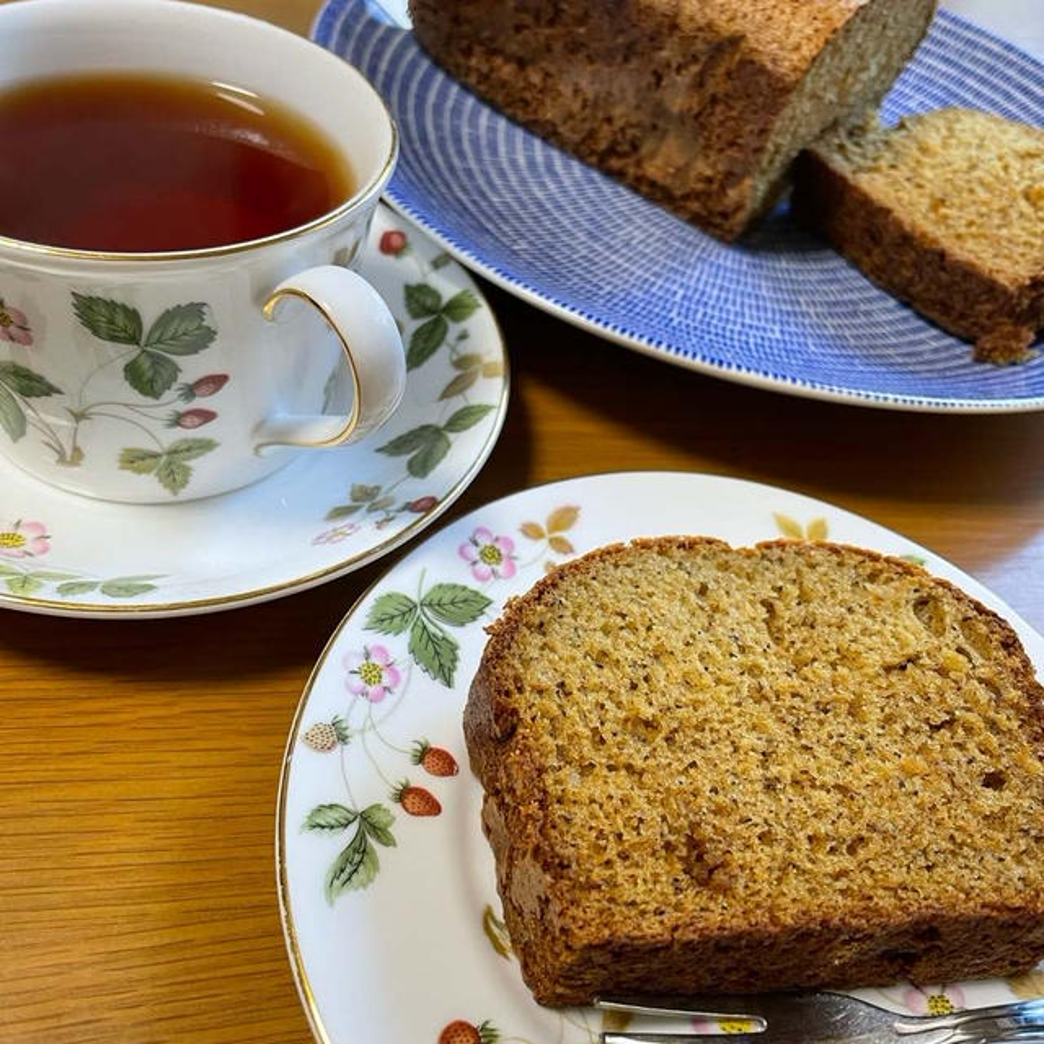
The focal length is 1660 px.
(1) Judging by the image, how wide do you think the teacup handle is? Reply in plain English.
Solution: The teacup handle is approximately 29 mm in width.
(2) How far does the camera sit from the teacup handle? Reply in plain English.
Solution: The depth of the teacup handle is 323 mm.
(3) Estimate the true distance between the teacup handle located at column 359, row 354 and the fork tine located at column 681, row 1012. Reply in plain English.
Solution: In the real scene, the teacup handle located at column 359, row 354 and the fork tine located at column 681, row 1012 are separated by 136 mm, point to point.
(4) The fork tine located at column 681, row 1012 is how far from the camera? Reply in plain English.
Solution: The fork tine located at column 681, row 1012 is at a depth of 294 mm.
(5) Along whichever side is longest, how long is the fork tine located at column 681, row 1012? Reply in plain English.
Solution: The length of the fork tine located at column 681, row 1012 is about 31 mm.
